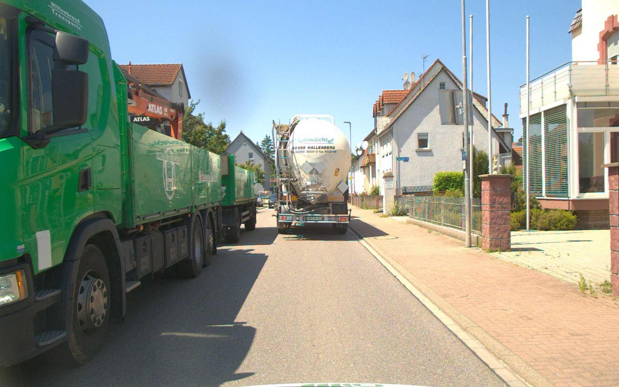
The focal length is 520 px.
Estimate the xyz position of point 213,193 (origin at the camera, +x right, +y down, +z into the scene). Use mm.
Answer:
(-2111, 72, 10847)

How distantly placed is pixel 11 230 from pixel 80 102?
186 centimetres

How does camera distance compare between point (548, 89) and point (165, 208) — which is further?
point (548, 89)

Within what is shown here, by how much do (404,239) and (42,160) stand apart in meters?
12.5

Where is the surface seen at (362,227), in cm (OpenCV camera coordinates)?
(194, 144, 2106)

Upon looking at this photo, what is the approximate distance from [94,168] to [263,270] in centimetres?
563

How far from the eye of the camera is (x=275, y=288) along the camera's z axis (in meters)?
8.14

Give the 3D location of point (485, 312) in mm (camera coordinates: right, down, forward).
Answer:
(2107, 1432, 6422)

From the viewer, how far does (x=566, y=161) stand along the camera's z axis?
1863 cm

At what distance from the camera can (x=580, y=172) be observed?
877 inches

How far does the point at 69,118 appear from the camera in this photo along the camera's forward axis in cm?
474

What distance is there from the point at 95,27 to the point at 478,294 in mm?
5873

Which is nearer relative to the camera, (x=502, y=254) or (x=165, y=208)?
(x=165, y=208)

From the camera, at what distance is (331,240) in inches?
638

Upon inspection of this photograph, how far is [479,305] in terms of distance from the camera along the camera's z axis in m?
6.77

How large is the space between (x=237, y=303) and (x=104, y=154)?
2890 mm

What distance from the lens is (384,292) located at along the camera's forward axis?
7.94 metres

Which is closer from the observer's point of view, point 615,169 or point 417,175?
point 615,169

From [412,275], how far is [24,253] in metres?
6.78

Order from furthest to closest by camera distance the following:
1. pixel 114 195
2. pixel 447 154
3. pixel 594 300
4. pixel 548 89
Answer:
pixel 447 154 > pixel 548 89 > pixel 594 300 > pixel 114 195

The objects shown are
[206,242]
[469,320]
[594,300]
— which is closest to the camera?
[469,320]

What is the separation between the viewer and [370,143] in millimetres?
59405

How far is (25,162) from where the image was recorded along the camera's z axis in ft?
12.9
